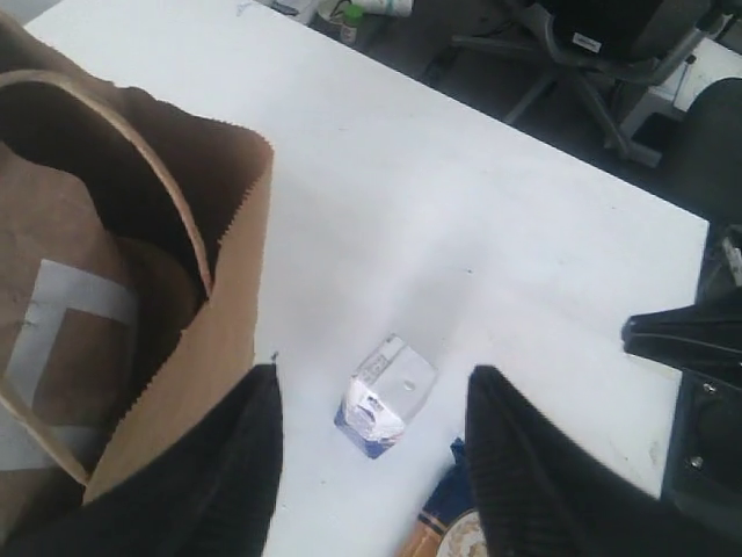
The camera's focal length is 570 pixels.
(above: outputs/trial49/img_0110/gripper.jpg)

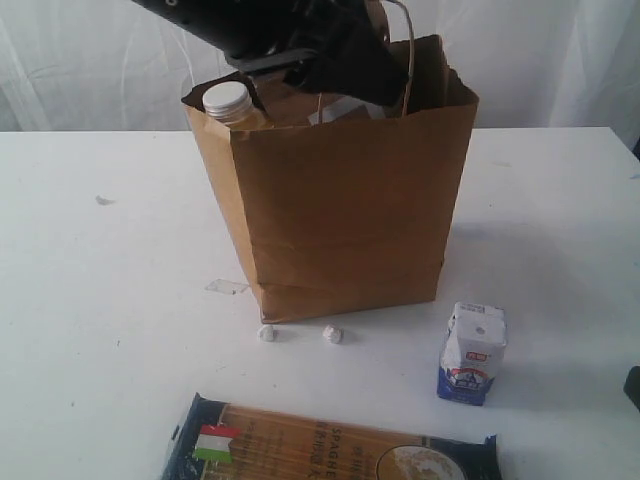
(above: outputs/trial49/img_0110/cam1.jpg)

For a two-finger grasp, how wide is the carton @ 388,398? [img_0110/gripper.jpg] 4.5 centimeters
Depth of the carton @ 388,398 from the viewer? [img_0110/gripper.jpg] 35.9 centimeters
